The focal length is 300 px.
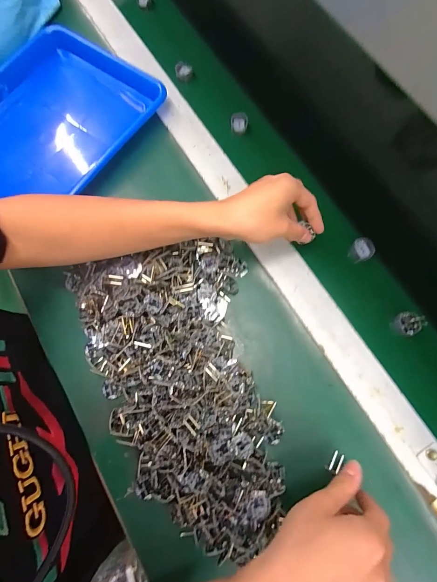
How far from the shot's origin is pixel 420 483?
340 mm

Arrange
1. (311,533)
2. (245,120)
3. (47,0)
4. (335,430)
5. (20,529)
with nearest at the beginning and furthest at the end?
(20,529), (311,533), (335,430), (245,120), (47,0)

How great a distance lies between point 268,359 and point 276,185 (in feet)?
0.669

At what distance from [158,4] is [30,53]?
25.6cm

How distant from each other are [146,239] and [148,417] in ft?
0.660

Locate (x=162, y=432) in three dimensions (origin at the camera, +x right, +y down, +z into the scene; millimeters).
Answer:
(-63, 160, 344)

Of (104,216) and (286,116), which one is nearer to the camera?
(104,216)

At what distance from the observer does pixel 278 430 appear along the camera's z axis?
1.152 feet

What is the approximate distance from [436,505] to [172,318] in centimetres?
35.6

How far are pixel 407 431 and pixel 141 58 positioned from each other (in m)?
0.688

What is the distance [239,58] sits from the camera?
35.70 inches

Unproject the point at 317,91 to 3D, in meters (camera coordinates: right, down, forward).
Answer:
(0.273, -0.554, 0.842)

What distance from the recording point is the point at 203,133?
18.05 inches

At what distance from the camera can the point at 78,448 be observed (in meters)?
0.356

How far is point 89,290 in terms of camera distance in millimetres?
380

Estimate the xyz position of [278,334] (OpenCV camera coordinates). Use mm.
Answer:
(76, 55, 385)

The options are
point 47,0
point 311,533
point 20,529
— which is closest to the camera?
point 20,529

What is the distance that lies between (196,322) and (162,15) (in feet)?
1.958

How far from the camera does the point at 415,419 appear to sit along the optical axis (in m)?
0.352

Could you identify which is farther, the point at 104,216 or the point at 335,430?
the point at 335,430

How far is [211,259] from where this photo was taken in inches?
15.48

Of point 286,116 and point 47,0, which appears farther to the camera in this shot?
point 286,116

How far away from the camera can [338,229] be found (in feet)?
1.420
